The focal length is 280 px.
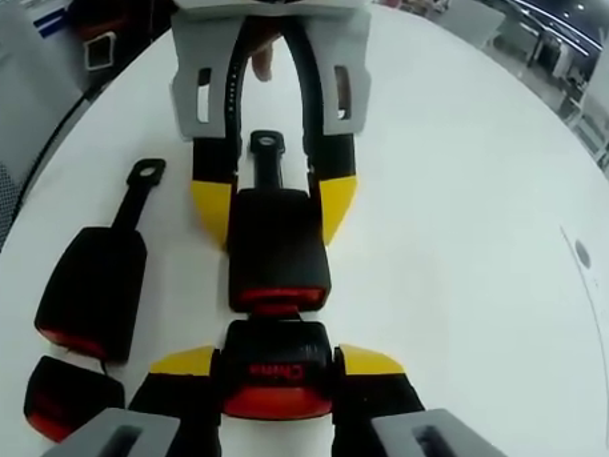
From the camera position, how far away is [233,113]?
121mm

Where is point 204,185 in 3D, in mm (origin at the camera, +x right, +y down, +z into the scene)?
(-50, -22, 134)

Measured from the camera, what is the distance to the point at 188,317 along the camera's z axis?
0.459 ft

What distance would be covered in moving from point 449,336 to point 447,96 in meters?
0.36

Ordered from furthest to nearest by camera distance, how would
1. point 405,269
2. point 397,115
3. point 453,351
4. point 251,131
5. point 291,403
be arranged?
point 397,115 → point 251,131 → point 405,269 → point 453,351 → point 291,403

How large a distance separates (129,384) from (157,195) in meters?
0.13

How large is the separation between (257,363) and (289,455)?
0.06 metres

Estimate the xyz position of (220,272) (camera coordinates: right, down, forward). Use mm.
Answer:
(-49, 26, 161)

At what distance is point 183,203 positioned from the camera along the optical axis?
0.612 feet

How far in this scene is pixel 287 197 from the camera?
162mm

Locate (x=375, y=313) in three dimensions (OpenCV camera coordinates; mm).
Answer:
(44, 51, 162)

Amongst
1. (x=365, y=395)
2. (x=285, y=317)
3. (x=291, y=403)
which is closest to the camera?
(x=365, y=395)

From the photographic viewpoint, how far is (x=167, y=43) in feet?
1.28

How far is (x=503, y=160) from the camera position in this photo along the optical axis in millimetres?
295

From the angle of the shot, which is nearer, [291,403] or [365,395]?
[365,395]

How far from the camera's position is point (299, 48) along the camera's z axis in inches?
4.57

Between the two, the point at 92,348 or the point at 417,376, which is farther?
the point at 417,376

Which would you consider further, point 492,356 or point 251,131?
point 251,131

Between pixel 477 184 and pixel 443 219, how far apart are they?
0.08 meters

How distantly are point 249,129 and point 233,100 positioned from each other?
0.406 ft

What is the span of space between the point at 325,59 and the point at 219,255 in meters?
0.13

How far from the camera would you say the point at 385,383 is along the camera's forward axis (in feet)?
0.26

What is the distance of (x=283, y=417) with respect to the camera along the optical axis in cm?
10.0
